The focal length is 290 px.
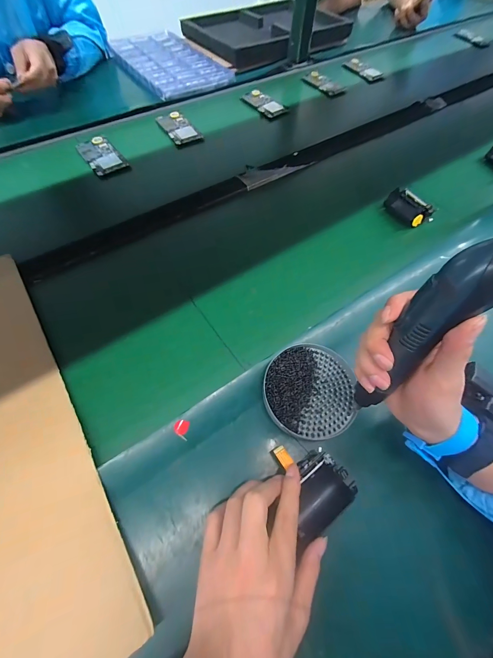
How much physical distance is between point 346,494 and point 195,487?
0.16 meters

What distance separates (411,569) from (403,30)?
1491 mm

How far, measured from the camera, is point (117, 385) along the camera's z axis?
0.38m

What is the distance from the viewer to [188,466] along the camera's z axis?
0.32m

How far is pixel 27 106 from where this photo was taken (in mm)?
721

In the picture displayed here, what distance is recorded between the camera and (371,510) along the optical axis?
13.17 inches

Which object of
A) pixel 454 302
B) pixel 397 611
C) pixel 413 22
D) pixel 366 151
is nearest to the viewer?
pixel 454 302

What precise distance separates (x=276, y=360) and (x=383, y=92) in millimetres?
1308

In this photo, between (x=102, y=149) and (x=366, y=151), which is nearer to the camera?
(x=102, y=149)

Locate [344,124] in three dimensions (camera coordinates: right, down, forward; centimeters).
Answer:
(38.8, -80.7, 114.0)

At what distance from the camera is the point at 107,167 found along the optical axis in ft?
1.82

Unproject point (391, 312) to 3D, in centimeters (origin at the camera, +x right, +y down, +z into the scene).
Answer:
(11.8, -1.3, 23.5)

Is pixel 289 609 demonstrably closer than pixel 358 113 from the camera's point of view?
Yes

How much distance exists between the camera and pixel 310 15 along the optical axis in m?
0.72

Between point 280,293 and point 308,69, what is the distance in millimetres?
749

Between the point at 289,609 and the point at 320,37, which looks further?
the point at 320,37

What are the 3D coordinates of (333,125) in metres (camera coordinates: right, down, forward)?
(0.338, -0.791, 1.126)

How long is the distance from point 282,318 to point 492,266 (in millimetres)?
300

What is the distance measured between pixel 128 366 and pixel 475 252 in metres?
0.38

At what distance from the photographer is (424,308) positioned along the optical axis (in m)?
0.21

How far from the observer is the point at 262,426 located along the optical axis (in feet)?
1.14

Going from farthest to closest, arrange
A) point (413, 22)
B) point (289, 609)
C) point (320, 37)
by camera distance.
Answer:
1. point (413, 22)
2. point (320, 37)
3. point (289, 609)

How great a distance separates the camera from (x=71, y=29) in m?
0.72
